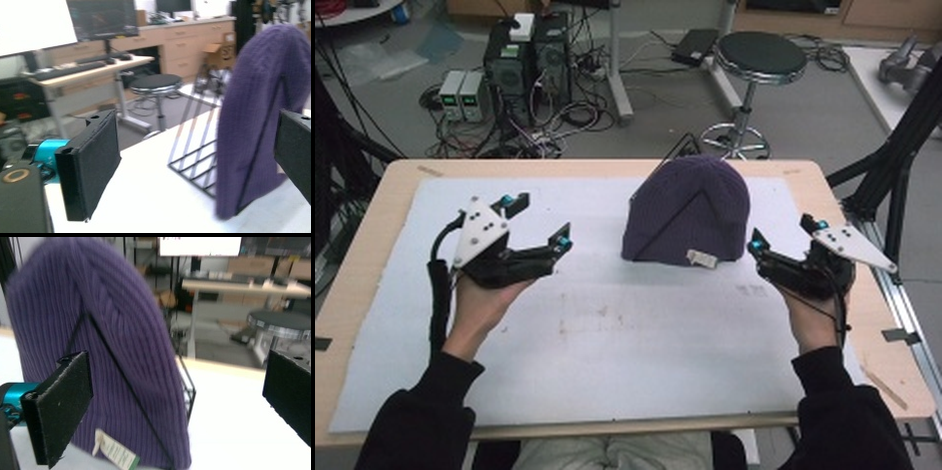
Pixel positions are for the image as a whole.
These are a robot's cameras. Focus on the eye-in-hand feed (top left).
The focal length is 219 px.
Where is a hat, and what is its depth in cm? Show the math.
Position in the image: (265, 117)
Endpoints: (231, 217), (288, 26)
Apparent span = sqrt((288 - 231)**2 + (217 - 26)**2) = 199 px
Physical span ~ 25.7 cm
Depth = focal length * physical span / apparent span = 219 * 25.7 / 199 = 28.3 cm
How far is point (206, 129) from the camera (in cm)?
53.3
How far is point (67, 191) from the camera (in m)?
0.068
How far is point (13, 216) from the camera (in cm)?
4.7
